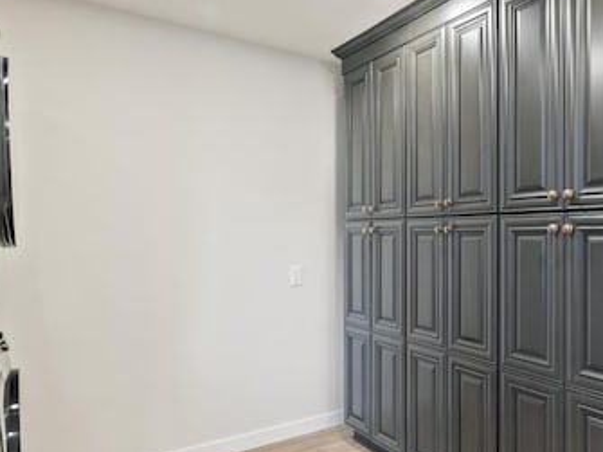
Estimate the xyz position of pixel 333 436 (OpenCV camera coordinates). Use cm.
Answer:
(23, 136, 331)

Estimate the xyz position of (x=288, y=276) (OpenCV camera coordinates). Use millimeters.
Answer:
(-59, 328, 3377)

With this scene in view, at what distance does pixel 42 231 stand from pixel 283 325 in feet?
4.63

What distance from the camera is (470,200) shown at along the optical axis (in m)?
2.25

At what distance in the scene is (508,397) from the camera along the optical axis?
2.04m

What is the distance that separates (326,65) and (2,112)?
2.07 meters

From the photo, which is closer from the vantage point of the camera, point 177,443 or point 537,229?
point 537,229

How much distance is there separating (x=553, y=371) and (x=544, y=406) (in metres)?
0.15

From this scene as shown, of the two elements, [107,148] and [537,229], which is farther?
[107,148]

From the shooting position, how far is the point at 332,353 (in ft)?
11.5

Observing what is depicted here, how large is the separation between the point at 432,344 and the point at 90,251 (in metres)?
1.80

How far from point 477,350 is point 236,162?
5.93 feet

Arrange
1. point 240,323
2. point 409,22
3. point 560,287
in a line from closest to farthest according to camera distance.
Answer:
1. point 560,287
2. point 409,22
3. point 240,323

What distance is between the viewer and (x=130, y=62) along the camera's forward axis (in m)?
2.95

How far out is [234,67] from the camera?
3217 mm

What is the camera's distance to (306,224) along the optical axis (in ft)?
11.3

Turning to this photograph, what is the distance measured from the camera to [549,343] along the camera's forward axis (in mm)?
1844

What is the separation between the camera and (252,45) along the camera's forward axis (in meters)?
3.28

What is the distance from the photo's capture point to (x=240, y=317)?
3.22 metres

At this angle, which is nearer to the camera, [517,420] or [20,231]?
[517,420]

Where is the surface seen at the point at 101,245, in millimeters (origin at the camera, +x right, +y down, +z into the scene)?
(-998, 108, 2878)

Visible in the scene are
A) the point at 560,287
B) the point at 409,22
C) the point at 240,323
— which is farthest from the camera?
the point at 240,323

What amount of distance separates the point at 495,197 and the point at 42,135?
2183 millimetres
